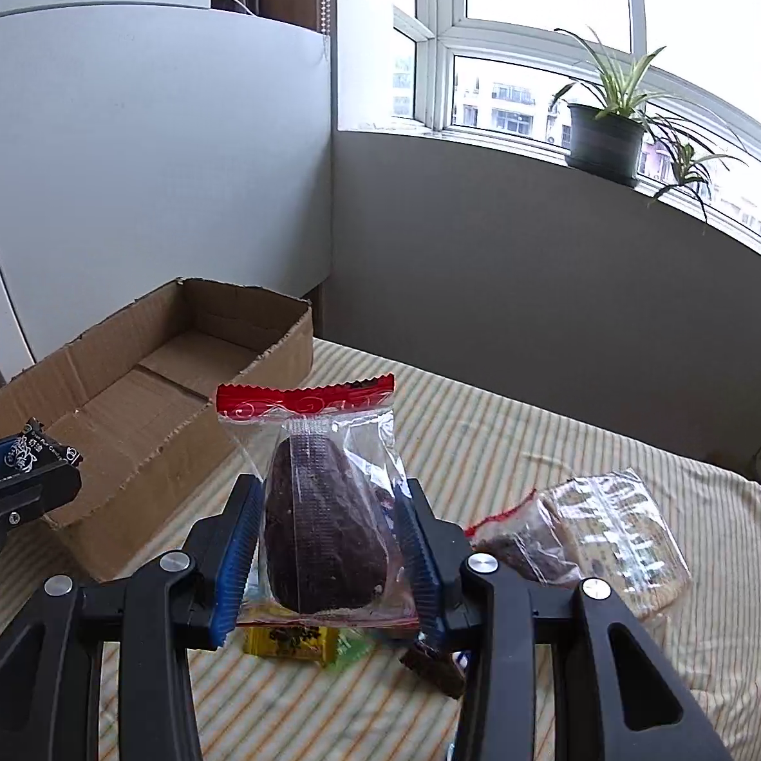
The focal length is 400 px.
Question: In a horizontally flipped, selfie-style version of this photo, is the box seen at column 126, row 393 on the right or left? Format: JSON
Answer: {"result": "right"}

Question: Which side edge of the image, right or left, would the box seen at column 126, row 393 reach if pushed sideways along the longest route out? Format: JSON
Answer: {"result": "right"}

